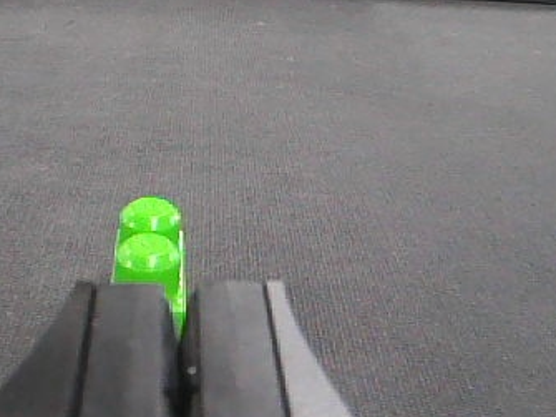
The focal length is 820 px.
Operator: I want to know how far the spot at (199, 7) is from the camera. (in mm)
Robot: roughly 855 mm
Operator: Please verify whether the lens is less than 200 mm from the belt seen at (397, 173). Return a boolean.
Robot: false
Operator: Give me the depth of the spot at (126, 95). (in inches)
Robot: roughly 24.1 in
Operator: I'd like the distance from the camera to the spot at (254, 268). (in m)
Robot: roughly 0.422 m
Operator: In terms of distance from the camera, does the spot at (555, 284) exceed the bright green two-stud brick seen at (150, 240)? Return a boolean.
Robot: true
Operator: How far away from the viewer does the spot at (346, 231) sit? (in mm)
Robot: roughly 468 mm
